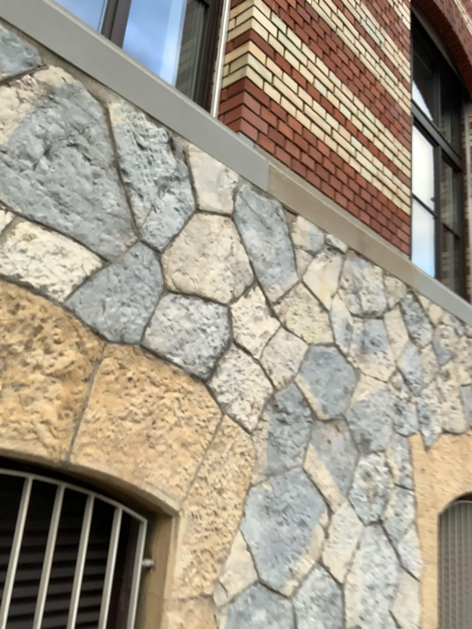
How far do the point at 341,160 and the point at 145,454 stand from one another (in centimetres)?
214

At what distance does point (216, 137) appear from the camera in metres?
2.13

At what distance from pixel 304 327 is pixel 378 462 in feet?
2.80

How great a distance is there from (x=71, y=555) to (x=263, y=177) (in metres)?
1.64

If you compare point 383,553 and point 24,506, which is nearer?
point 24,506

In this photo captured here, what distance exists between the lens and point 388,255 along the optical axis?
122 inches

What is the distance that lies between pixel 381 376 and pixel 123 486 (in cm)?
166

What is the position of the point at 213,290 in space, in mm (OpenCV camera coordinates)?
(-81, -68, 2012)

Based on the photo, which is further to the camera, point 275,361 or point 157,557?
point 275,361

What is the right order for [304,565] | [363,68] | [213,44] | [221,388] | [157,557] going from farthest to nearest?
[363,68] → [213,44] → [304,565] → [221,388] → [157,557]

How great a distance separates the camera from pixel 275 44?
2.74 meters

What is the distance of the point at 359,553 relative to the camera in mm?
2484

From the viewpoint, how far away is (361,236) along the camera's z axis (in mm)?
2945

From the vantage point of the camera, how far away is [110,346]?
1637 millimetres

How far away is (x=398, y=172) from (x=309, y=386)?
1.99m

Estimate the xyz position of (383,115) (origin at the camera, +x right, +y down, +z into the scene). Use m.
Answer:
(1.00, -1.30, 3.57)

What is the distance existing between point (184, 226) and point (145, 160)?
0.27m

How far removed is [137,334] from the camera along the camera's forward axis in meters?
1.73

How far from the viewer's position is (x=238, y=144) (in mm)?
2215

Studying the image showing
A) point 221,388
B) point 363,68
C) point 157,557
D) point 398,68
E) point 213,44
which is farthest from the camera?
point 398,68

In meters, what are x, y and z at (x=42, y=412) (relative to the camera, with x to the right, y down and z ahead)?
(-0.53, 0.29, 1.45)

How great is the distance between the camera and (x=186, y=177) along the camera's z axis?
197 centimetres

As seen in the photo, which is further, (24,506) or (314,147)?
(314,147)
